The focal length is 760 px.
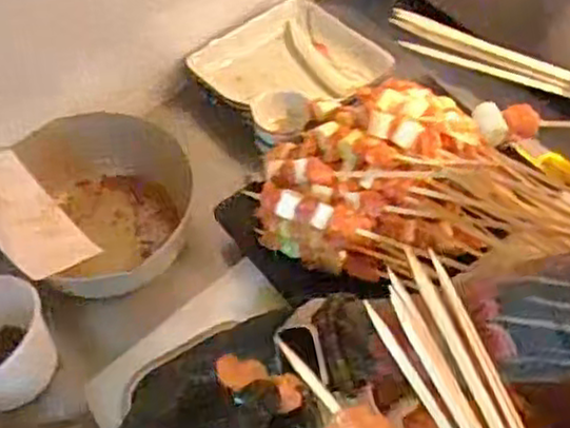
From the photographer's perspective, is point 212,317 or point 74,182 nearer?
point 212,317

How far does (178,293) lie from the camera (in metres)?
0.77

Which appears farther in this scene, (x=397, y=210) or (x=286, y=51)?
(x=286, y=51)

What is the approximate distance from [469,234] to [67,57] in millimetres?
447

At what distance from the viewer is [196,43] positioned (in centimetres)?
86.4

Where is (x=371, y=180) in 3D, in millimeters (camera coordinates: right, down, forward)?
(80, -31, 709)

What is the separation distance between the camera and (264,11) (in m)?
0.92

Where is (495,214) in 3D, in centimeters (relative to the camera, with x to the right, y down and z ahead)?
(19.5, 0.1, 70.6)

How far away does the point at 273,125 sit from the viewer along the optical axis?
32.28 inches

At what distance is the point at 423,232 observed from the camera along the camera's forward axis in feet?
2.34

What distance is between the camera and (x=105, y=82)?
82.6 centimetres

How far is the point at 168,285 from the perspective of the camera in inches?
30.40

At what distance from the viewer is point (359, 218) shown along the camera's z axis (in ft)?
2.31

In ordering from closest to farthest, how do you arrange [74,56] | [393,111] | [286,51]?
[393,111] < [74,56] < [286,51]

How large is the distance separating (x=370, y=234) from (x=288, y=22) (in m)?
0.35

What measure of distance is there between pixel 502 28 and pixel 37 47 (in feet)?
1.71

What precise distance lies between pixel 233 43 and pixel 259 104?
11.6 centimetres

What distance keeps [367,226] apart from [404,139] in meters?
0.09

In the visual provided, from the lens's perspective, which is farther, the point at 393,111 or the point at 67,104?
the point at 67,104

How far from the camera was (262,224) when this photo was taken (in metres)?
0.74

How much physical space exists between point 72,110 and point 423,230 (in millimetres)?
390

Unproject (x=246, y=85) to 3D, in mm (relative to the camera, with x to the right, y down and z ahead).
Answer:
(-44, -145, 866)

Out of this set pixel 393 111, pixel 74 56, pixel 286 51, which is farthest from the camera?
pixel 286 51
